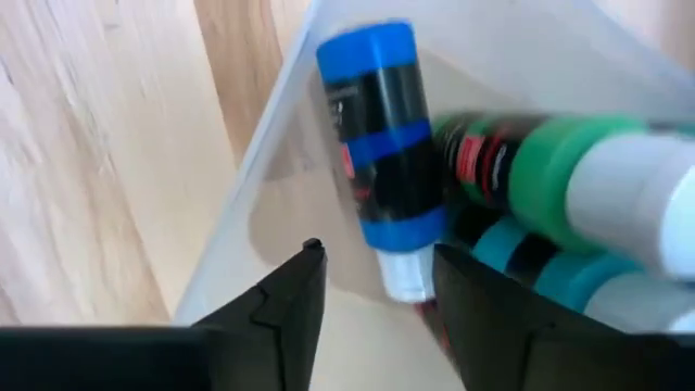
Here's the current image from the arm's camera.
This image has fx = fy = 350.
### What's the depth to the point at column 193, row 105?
about 13.1 centimetres

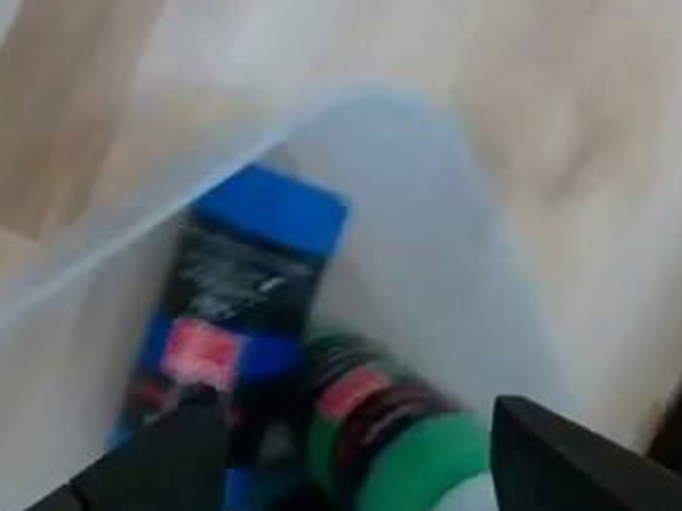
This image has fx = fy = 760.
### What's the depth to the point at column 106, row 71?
about 16.5 centimetres

